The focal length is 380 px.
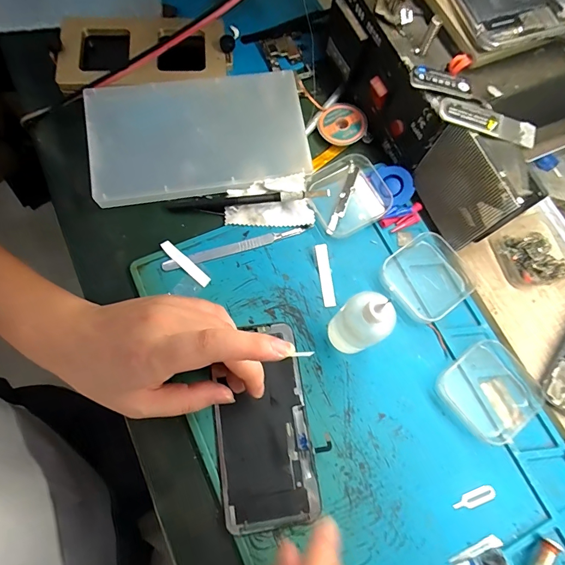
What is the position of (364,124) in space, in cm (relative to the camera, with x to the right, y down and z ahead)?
(7.5, -14.5, 35.5)

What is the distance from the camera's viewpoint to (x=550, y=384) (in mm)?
298

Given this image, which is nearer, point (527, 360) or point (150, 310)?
point (150, 310)

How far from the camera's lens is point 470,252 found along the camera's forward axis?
0.340 m

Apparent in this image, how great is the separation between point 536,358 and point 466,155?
0.579ft

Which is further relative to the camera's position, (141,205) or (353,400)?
(141,205)

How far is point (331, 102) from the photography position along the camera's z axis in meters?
0.366

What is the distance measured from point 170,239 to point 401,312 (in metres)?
0.201

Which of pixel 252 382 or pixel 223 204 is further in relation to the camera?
pixel 223 204

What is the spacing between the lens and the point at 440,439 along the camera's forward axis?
0.283m

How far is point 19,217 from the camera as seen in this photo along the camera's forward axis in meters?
1.108

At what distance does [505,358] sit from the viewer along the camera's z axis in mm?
298

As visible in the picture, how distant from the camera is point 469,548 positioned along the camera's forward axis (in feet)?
0.853

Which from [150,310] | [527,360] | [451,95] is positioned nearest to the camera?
[150,310]

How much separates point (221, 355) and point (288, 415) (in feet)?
0.326

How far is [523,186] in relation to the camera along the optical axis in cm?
26.4

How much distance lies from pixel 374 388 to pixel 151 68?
333mm

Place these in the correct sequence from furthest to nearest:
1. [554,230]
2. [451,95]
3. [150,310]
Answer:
1. [554,230]
2. [451,95]
3. [150,310]

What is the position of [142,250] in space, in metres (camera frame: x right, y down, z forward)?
(-0.117, -0.026, 0.311)

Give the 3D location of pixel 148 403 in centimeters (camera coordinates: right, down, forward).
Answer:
(-8.7, 7.9, 23.8)

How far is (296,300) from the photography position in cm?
30.9

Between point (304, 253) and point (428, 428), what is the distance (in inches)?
6.59

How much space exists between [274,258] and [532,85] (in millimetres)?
232
